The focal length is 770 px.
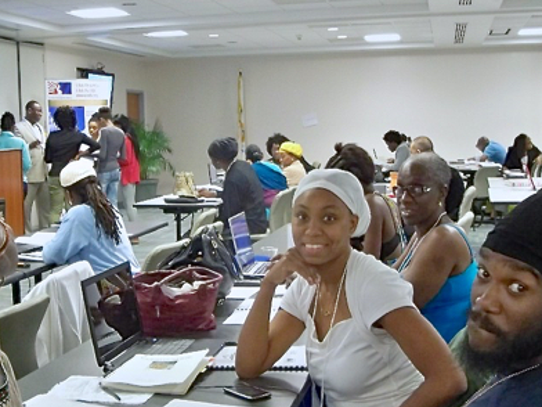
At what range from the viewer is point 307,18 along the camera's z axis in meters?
11.0

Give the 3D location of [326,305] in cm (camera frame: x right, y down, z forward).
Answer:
(16, 30, 229)

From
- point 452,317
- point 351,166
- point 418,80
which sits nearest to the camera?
point 452,317

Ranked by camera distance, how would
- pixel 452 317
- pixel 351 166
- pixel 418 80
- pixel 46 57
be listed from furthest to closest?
pixel 418 80, pixel 46 57, pixel 351 166, pixel 452 317

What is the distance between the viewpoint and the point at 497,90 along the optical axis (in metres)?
16.2

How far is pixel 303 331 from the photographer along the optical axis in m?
2.39

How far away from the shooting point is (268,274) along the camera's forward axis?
2.29 meters

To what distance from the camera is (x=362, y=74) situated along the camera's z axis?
54.4ft

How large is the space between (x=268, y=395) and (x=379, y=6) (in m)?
9.37

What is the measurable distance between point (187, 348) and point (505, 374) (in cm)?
136

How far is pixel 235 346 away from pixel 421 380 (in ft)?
1.94

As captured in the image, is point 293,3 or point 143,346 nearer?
point 143,346

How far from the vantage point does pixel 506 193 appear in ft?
24.2

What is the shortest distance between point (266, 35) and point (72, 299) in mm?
10813

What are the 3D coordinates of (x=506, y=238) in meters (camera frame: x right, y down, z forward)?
(0.39, 0.06, 1.31)

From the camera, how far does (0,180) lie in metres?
8.81

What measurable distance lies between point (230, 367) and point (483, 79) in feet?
48.9

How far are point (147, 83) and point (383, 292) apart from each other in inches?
612

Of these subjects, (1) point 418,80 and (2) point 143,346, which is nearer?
(2) point 143,346

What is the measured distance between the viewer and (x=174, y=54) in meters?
16.2

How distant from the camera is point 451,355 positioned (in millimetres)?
2067

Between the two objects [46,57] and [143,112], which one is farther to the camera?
[143,112]

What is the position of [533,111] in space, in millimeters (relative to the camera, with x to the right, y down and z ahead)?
(5264, -1859, 16077)
